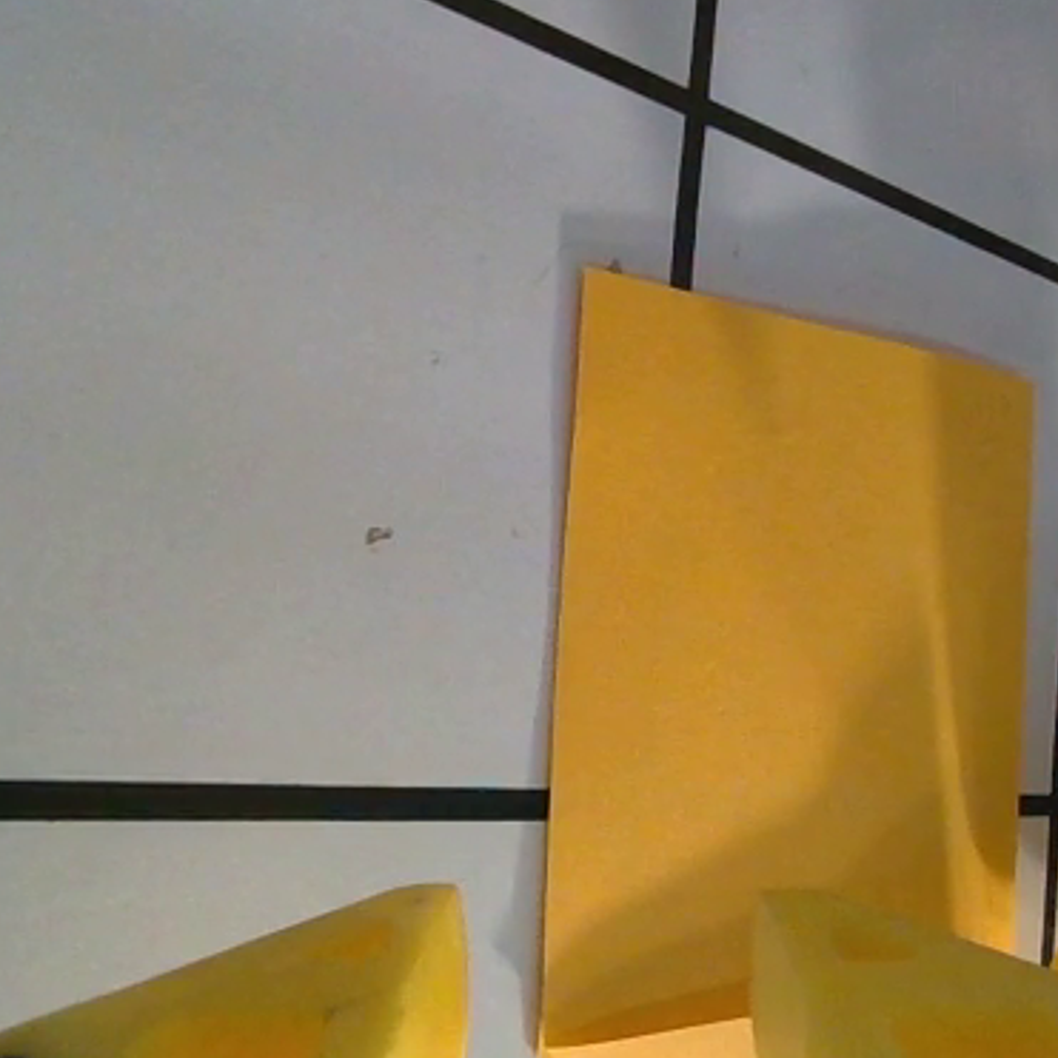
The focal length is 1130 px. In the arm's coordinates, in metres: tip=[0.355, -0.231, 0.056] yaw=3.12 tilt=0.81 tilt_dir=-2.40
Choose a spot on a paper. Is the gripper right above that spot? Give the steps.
Paper: at (794, 671)
Spot straight below the gripper: (362, 845)
Gap right in the image ≈ 0.070 m
Gap up in the image ≈ 0.018 m
Image right, in the arm's axes = (cos(yaw), sin(yaw)) = (cos(3.12), sin(3.12)) = (-1.000, 0.022)
Image up, in the arm's axes = (-sin(yaw), cos(yaw)) = (-0.022, -1.000)
Move = gap right · image right + gap up · image up = 0.070 · (-1.000, 0.022) + 0.018 · (-0.022, -1.000) = (-0.070, -0.016) m
Goal = tip + move = (0.355, -0.231) + (-0.070, -0.016) = (0.285, -0.247) m
Length of the move = √((-0.070)² + (-0.016)²) = 0.072 m
Lined up (within 0.02 m)? 0.072 ≥ 0.02, so no
